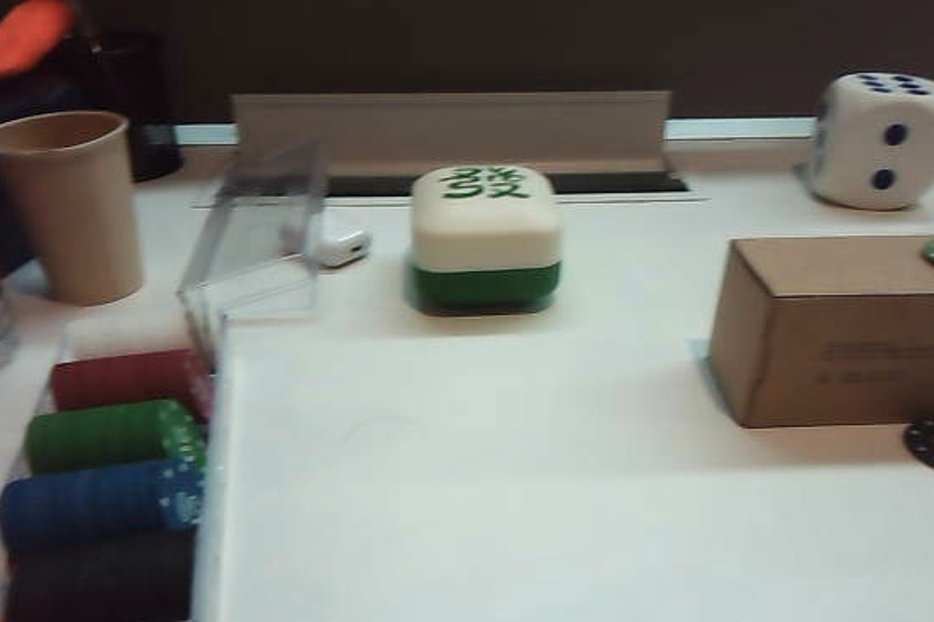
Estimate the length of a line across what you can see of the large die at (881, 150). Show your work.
True span ≈ 9.7 cm
Opposite edges: (869, 208), (897, 75)
Span in pixels = √((897 − 869)² + (208 − 75)²) = 136 px
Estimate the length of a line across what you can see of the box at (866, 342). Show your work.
True span ≈ 8.7 cm
Opposite edges: (864, 238), (868, 423)
Span in pixels = √((868 − 864)² + (423 − 238)²) = 185 px
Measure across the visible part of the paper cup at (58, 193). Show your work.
True span ≈ 10.8 cm
Opposite edges: (50, 113), (70, 302)
Span in pixels = √((70 − 50)² + (302 − 113)²) = 190 px
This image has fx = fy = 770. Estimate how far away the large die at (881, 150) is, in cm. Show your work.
Depth = focal length × true span / span in pixels = 770 × 9.7 / 136 = 54.9 cm
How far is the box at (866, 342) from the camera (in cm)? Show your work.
Depth = focal length × true span / span in pixels = 770 × 8.7 / 185 = 36.2 cm
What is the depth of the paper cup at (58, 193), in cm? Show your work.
Depth = focal length × true span / span in pixels = 770 × 10.8 / 190 = 43.8 cm
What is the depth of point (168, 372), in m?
0.33
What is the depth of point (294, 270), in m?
0.48
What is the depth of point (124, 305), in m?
0.45
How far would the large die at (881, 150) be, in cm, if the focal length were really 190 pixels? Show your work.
Depth = focal length × true span / span in pixels = 190 × 9.7 / 136 = 13.6 cm
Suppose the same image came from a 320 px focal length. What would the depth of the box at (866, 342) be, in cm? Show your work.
Depth = focal length × true span / span in pixels = 320 × 8.7 / 185 = 15.0 cm
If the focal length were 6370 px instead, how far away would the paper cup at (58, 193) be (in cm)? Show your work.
Depth = focal length × true span / span in pixels = 6370 × 10.8 / 190 = 362.1 cm
